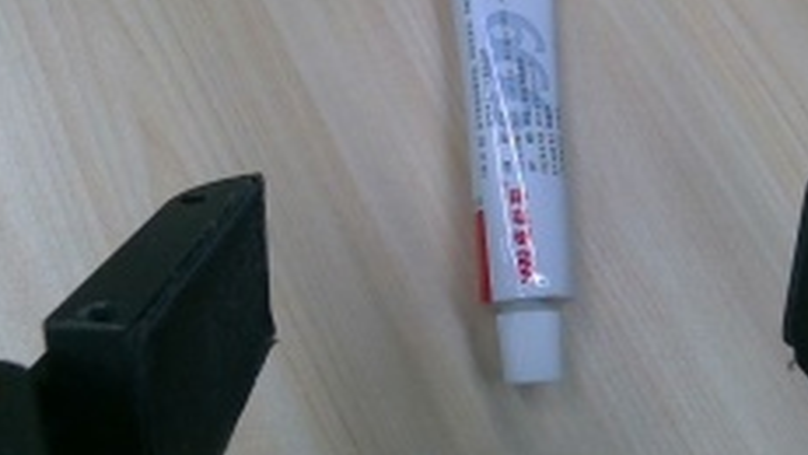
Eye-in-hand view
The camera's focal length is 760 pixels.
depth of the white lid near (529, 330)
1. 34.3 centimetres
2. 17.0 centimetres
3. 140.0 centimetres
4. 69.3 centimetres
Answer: 2. 17.0 centimetres
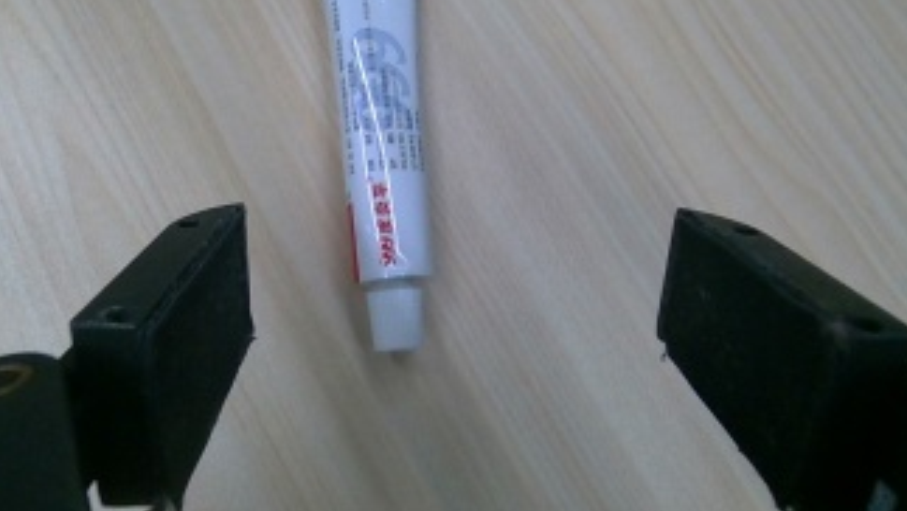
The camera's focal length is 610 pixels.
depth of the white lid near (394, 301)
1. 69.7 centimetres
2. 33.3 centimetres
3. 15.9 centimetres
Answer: 3. 15.9 centimetres
